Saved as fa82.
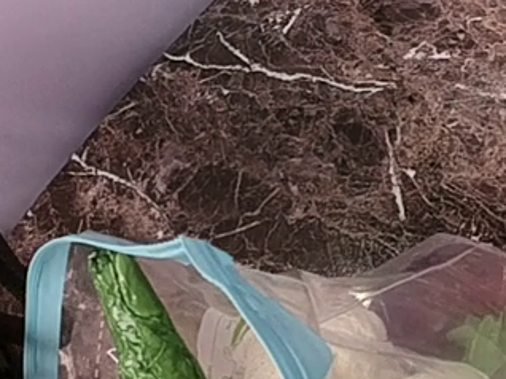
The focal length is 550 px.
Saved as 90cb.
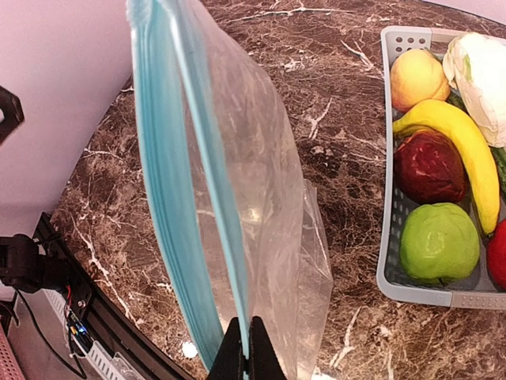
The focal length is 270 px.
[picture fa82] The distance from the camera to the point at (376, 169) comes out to 43.6 centimeters.
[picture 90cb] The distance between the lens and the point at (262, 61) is 41.7 centimeters.
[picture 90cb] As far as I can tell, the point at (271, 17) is 45.4 centimeters from the camera.
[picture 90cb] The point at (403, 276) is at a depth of 23.8 centimeters.
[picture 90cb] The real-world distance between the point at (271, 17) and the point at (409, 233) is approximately 46.0 centimeters.
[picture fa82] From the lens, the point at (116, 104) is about 66.0 centimeters away.
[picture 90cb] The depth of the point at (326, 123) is 33.4 centimeters.
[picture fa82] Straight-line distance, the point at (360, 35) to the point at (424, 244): 23.4 centimeters.
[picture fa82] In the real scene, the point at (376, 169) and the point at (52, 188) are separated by 37.0 centimeters, point to point.
